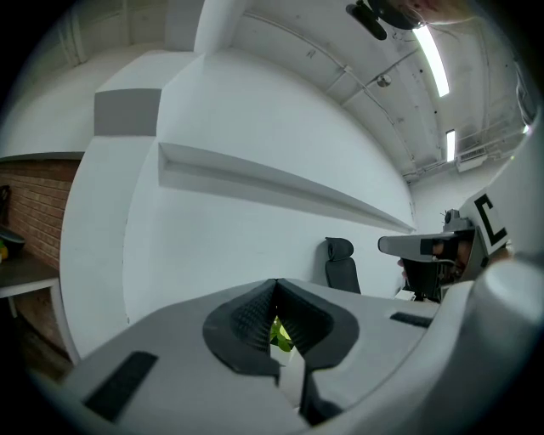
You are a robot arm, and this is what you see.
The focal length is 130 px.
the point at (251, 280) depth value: 64 centimeters
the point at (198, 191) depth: 60 centimeters
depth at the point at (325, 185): 81 centimeters
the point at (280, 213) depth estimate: 80 centimeters
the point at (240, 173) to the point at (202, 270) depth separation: 16 centimeters
